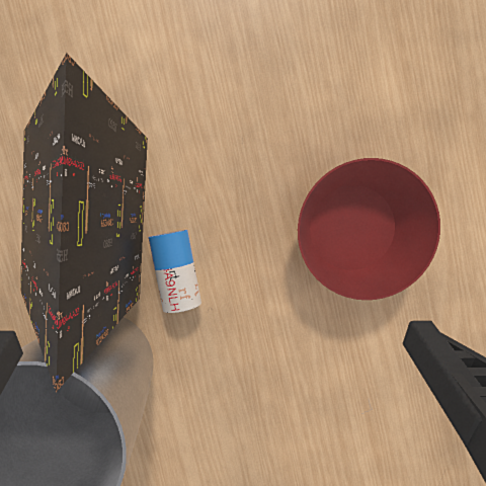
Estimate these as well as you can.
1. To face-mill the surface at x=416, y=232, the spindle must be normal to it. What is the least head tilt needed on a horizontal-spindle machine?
26°
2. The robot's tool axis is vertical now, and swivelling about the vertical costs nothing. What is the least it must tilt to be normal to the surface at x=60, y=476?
88°
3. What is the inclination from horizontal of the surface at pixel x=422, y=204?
67°
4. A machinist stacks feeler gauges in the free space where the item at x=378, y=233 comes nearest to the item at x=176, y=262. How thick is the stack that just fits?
0.07 meters
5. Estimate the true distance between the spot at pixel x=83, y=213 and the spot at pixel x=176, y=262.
0.10 meters
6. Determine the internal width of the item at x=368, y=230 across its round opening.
0.08 meters
